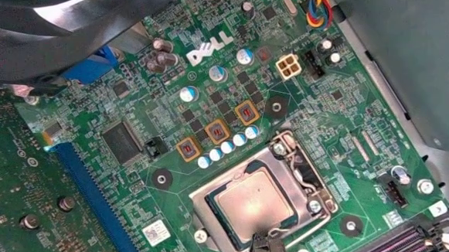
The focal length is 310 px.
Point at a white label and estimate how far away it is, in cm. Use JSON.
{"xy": [157, 233], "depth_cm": 17.3}
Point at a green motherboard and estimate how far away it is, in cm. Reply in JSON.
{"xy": [143, 139], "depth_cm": 17.2}
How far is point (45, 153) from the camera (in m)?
0.157
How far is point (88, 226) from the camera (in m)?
0.154
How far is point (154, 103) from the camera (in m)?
0.170
